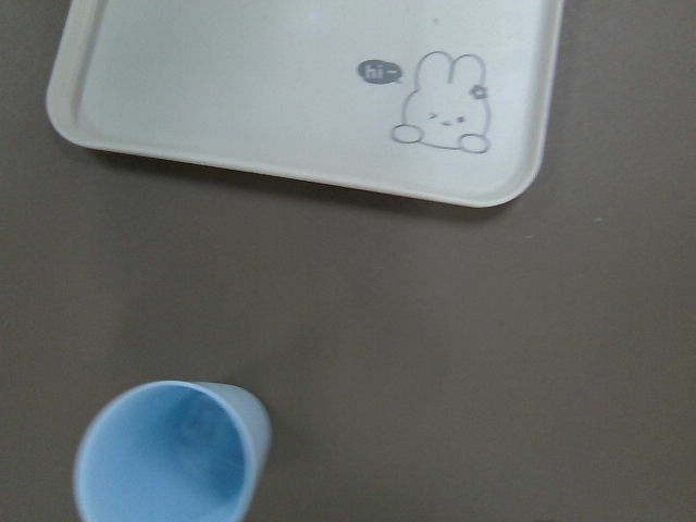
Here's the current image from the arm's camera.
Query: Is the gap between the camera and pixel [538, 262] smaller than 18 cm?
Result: Nope
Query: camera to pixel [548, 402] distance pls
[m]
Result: 0.287 m
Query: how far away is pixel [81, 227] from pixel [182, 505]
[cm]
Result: 17.5 cm
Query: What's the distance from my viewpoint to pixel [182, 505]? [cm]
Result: 26.5 cm
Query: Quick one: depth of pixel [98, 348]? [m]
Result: 0.302 m
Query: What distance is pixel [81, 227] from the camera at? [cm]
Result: 31.3 cm
